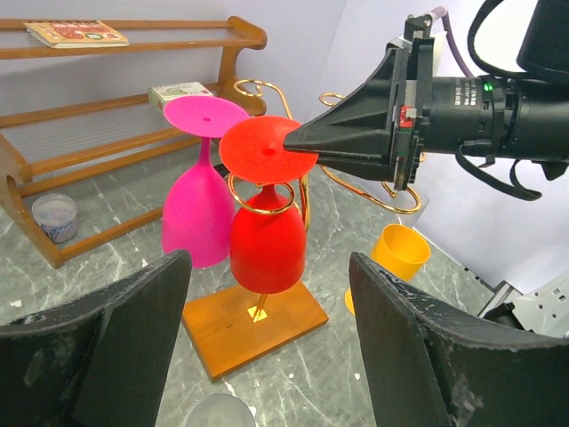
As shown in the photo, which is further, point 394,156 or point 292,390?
point 292,390

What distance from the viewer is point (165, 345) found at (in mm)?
120

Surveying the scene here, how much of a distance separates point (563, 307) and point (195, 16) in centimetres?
78.3

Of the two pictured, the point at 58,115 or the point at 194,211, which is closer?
the point at 194,211

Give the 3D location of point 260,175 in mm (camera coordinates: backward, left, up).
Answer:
(-249, 17, 29)

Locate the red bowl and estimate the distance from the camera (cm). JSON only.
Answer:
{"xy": [267, 247], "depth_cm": 32.5}

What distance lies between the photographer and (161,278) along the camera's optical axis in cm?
11.5

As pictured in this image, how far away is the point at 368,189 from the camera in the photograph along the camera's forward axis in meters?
0.958

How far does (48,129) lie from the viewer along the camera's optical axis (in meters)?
0.560

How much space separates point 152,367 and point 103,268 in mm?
510

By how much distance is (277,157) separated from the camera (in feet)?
0.859

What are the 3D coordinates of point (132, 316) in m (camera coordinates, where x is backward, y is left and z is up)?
(-0.093, 0.040, -0.027)

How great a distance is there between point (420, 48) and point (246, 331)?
42.6 cm

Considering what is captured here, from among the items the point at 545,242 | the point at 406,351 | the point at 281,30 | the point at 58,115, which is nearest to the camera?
the point at 406,351

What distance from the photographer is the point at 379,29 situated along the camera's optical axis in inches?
33.63

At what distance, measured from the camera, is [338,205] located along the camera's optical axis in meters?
0.856

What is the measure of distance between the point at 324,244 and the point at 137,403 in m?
0.652

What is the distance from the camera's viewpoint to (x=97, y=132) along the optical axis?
622 mm
